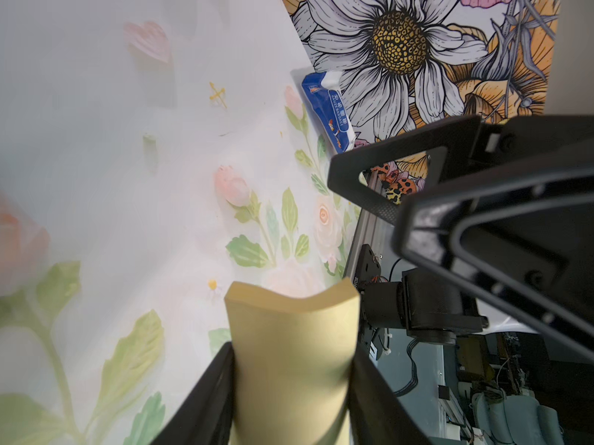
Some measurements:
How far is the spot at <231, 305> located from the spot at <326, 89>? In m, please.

0.389 metres

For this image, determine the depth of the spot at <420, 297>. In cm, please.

32.1 centimetres

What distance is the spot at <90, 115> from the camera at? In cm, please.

16.2 centimetres

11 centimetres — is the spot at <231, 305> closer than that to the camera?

yes

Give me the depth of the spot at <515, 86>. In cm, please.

41.7 centimetres

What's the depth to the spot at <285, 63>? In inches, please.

14.5 inches

